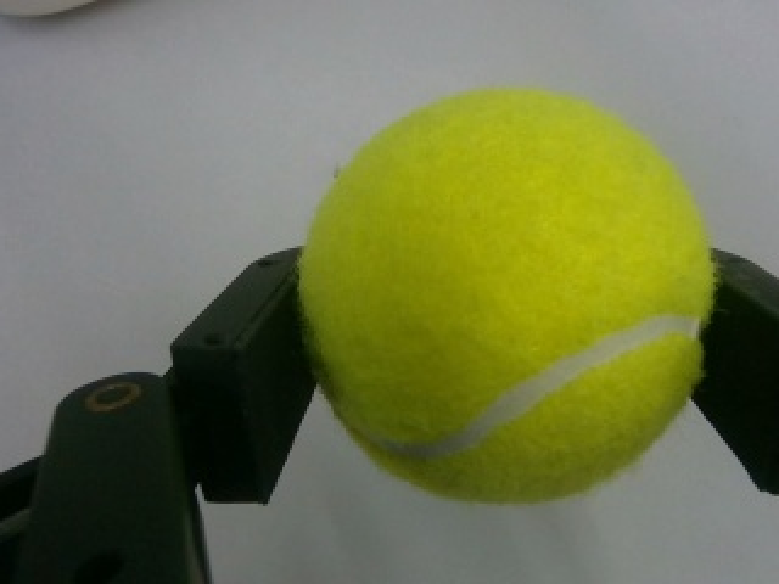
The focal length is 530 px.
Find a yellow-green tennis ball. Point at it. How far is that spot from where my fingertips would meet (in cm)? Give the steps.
Where the fingertips would meet: at (498, 322), depth ≈ 11.2 cm
Yellow-green tennis ball: at (505, 261), depth ≈ 6.8 cm
Ahead = object depth - fingertip depth = 6.8 - 11.2 = -4.4 cm
Right of the fingertips ≈ -0.3 cm
Down from the fingertips ≈ -1.0 cm
Total distance = √(ahead² + right² + down²) = √((-4.4)² + (-0.3)² + (-1.0)²) = 4.5 cm
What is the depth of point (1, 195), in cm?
16.6
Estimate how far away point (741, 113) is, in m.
0.201
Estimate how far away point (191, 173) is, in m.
0.174
